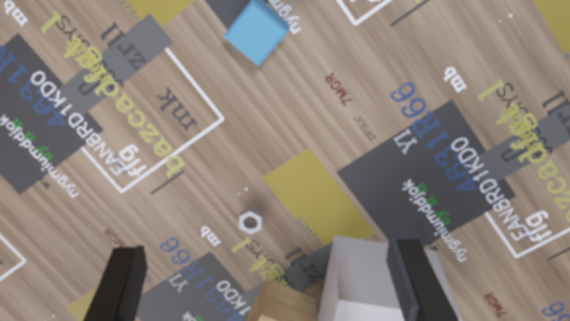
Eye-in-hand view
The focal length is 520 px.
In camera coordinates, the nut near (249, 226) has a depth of 30.3 centimetres.
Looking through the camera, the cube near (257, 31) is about 24.0 centimetres away.
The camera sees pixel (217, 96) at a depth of 27.7 centimetres.
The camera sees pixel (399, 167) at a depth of 28.7 centimetres.
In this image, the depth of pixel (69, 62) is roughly 27.4 centimetres.
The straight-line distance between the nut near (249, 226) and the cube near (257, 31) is 11.6 centimetres.
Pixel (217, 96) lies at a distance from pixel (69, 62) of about 8.1 centimetres.
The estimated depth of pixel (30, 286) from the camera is 33.4 centimetres.
